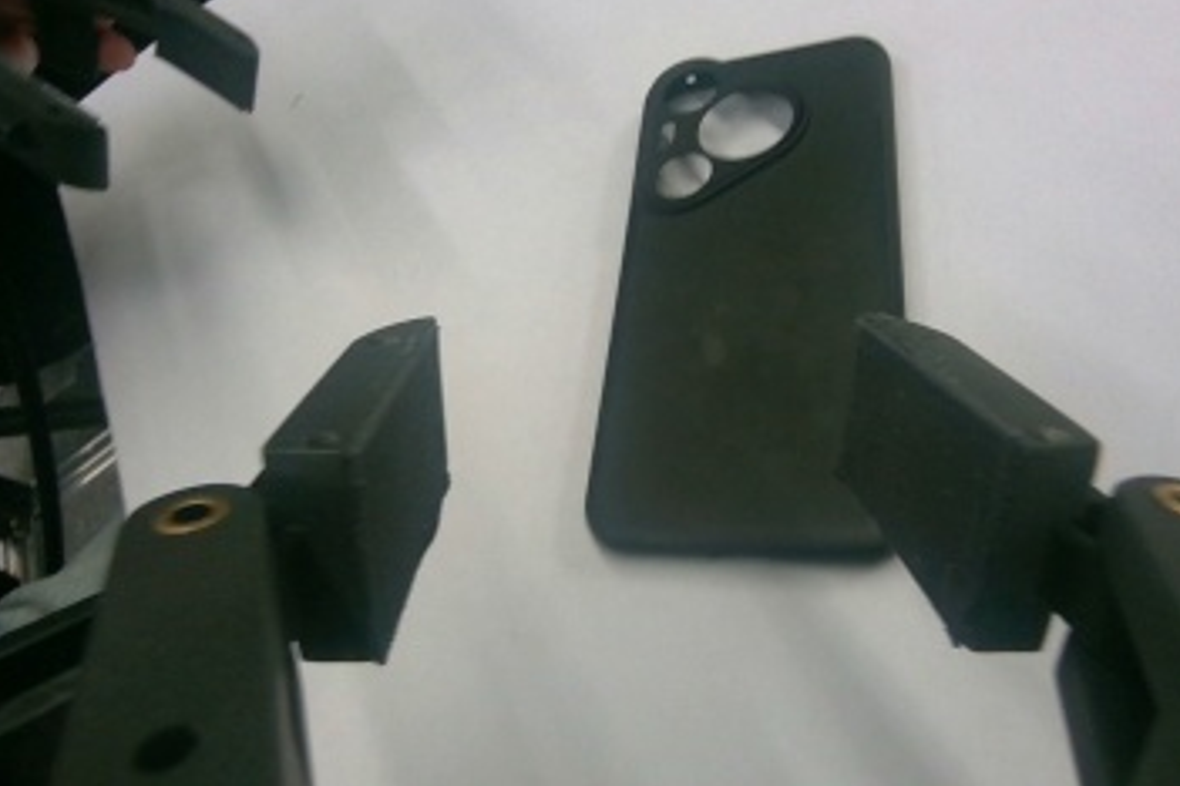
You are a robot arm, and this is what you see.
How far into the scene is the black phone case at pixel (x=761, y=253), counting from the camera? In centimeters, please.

20.0 cm

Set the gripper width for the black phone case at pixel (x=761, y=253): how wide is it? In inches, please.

3.0 in

